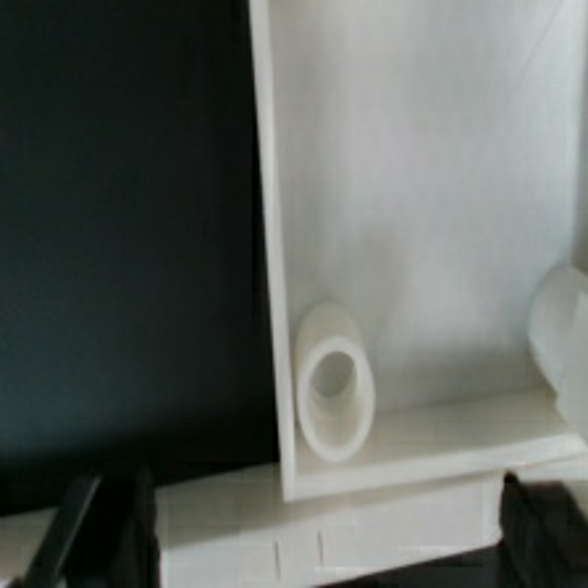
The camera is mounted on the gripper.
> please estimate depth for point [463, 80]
18.4 centimetres
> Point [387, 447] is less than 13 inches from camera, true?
Yep
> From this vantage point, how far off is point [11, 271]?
18.9 centimetres
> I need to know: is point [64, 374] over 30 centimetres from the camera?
Nope
